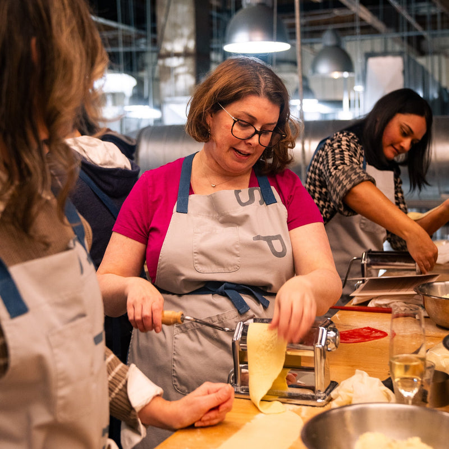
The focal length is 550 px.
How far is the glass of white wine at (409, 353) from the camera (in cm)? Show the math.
Endpoints: (408, 304), (408, 404)
True size ~ 20.0 cm
Size in the image = 404 - 304 = 100 px
Depth = focal length * true size / size in the image = 550 * 20.0 / 100 = 110.0 cm
